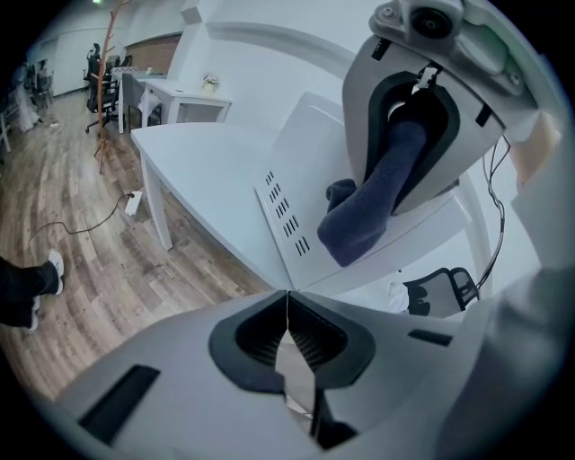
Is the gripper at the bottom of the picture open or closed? Its tips are together, so it looks closed.
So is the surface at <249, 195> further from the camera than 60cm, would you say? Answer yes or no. no
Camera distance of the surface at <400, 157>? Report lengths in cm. 7cm
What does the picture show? A fisheye view of an office-like room with a wooden floor and white tables, where a gripper at the upper right holds a dark blue cloth item and another gripper is in the foreground.
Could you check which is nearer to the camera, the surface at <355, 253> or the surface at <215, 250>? the surface at <355, 253>
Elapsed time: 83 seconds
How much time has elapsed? 83 seconds
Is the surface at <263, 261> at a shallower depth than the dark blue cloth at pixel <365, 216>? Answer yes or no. no
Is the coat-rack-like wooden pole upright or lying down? Upright
